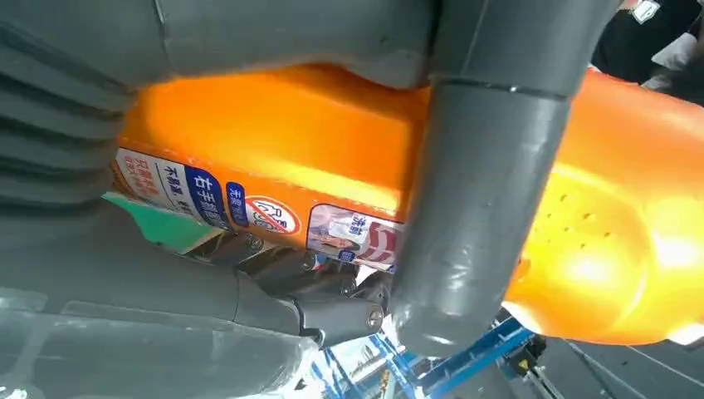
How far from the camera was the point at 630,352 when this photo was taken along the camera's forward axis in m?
2.89

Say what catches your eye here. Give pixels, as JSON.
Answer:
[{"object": "bottle", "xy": [274, 150]}]
